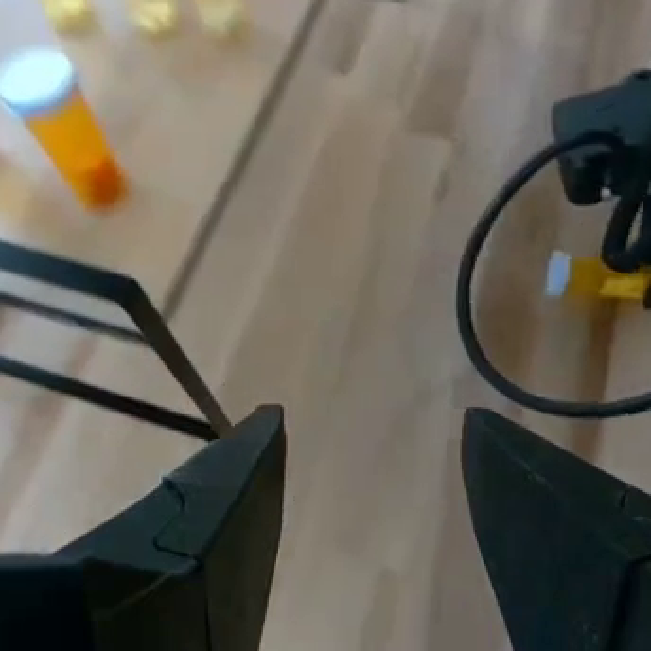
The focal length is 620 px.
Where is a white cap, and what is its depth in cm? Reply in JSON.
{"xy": [36, 76], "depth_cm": 20.5}
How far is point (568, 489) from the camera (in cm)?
7.4
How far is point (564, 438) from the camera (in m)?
0.35
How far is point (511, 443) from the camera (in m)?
0.09
